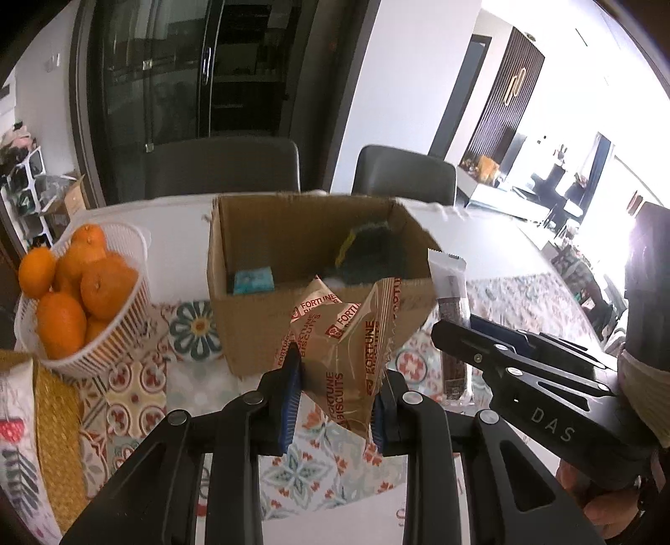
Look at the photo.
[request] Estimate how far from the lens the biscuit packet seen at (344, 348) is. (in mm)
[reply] About 92 millimetres
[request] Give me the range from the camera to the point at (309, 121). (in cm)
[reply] About 133.3 centimetres
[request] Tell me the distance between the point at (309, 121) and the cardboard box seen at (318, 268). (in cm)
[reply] About 136.0 centimetres
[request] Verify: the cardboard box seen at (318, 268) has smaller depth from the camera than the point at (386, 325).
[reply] No
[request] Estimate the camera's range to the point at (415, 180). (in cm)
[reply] About 69.4 centimetres
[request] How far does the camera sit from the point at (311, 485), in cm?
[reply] About 21.6 centimetres
